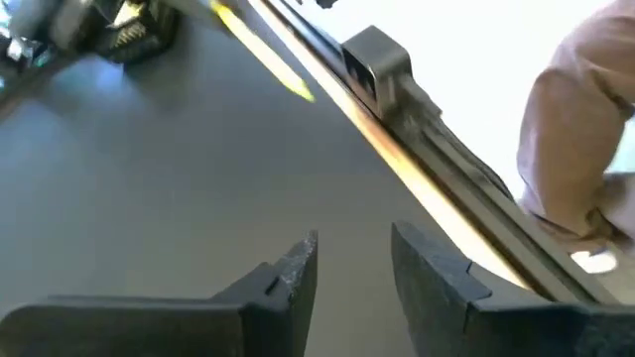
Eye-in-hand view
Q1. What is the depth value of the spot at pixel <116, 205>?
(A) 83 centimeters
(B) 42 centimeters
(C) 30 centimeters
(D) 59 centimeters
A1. C

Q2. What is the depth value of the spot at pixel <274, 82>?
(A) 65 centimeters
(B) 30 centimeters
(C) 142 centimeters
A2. B

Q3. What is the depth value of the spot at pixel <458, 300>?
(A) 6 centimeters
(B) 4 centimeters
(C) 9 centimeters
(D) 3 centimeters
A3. A

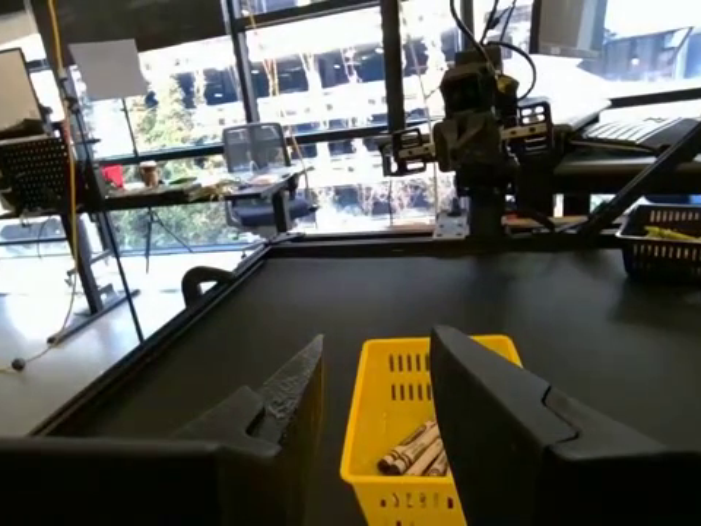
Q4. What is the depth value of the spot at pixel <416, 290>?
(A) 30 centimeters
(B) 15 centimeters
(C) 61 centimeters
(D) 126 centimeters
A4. C

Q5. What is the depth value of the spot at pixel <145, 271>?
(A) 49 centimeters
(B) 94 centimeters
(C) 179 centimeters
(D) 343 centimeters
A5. D

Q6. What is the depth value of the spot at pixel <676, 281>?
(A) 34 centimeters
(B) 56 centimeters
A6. B

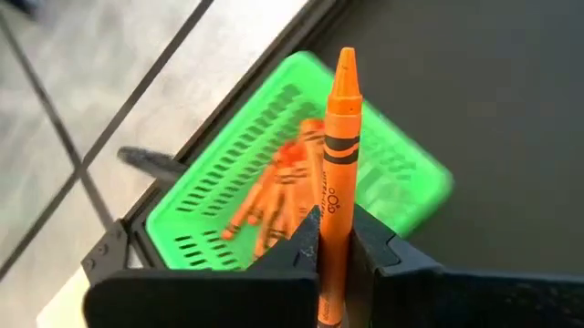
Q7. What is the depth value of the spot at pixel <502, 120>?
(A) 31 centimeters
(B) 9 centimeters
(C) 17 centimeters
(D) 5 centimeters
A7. C

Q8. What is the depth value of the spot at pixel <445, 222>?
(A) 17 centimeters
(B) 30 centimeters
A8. A

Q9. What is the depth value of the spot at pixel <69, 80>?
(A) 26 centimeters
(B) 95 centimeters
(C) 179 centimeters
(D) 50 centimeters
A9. C

